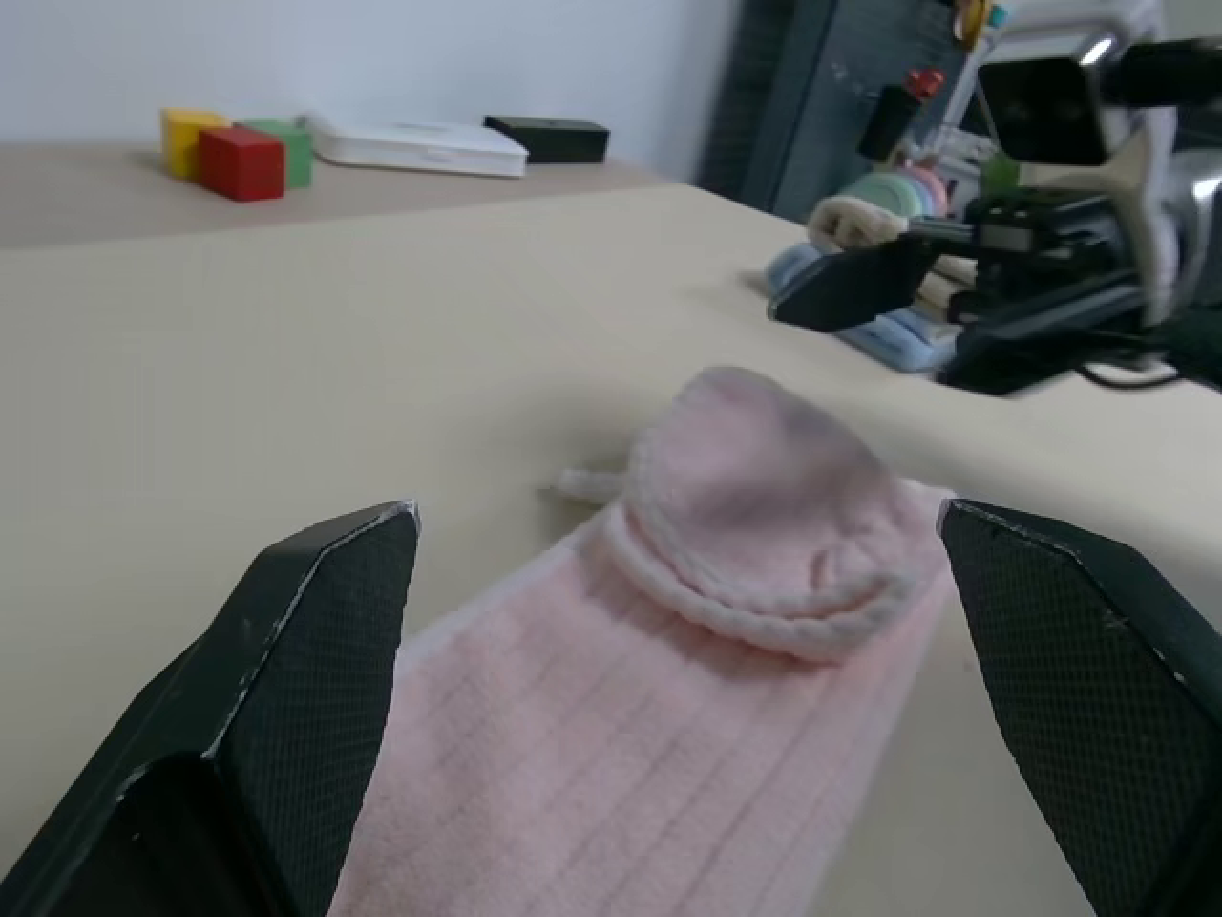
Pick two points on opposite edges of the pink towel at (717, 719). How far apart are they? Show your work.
True span ≈ 12.1 cm
Opposite edges: (463, 610), (868, 784)
Span in the image = √((868 − 463)² + (784 − 610)²) = 441 px
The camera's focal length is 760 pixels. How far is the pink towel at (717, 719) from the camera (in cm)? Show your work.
Distance = focal length × true span ÷ span in the image = 760 × 12.1 ÷ 441 = 20.9 cm
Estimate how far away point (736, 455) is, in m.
0.29
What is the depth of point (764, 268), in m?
0.67
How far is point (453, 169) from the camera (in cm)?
70.6
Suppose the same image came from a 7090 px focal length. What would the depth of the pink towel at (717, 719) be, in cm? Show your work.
Distance = focal length × true span ÷ span in the image = 7090 × 12.1 ÷ 441 = 194.5 cm
